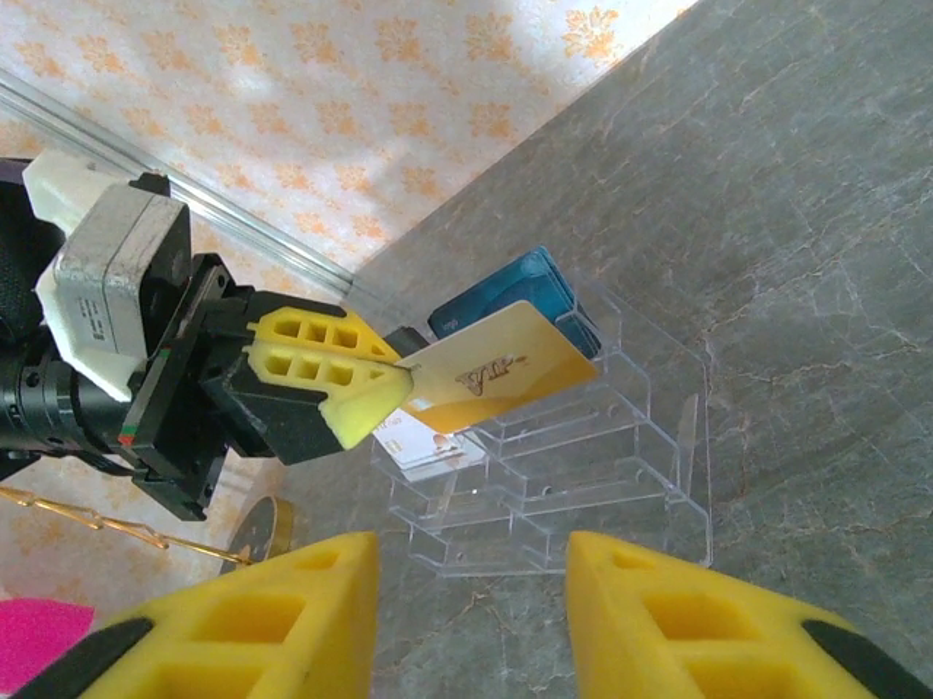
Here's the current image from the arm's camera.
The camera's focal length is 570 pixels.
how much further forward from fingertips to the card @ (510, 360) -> approx. 13.1 centimetres
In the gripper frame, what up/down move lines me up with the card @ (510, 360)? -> down: 3.1 centimetres
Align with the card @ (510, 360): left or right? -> right
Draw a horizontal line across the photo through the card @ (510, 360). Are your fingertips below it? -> yes
